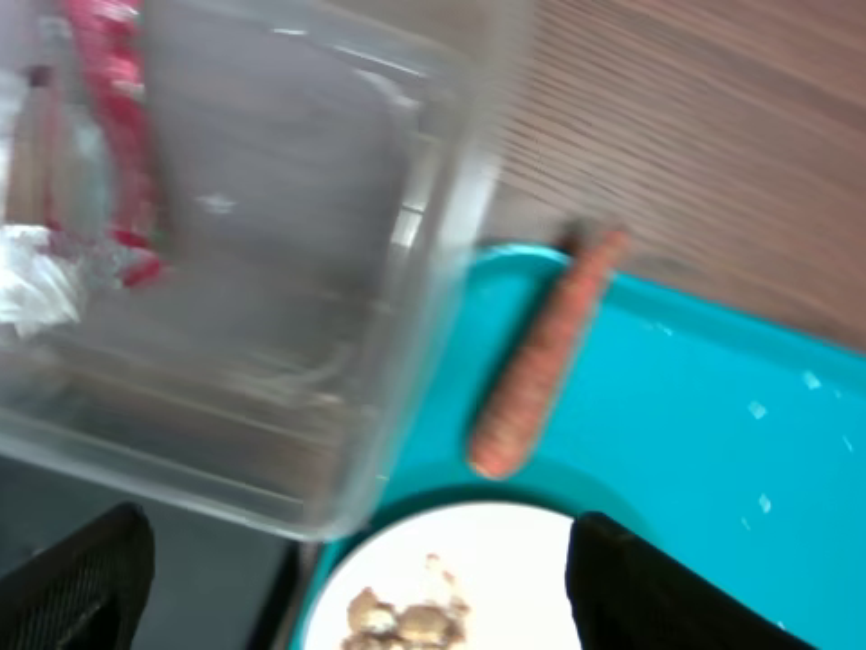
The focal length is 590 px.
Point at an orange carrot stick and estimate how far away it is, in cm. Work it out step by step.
Position in the image: (527, 389)
Edge pixels: (487, 475), (590, 248)
Size in the image = √((590 - 487)² + (475 - 248)²) = 249 px
True size ≈ 10.9 cm
Distance from the camera = focal length · true size / size in the image = 590 · 10.9 / 249 = 25.8 cm
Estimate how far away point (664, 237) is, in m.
0.269
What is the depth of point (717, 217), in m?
0.267
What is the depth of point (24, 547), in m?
0.307
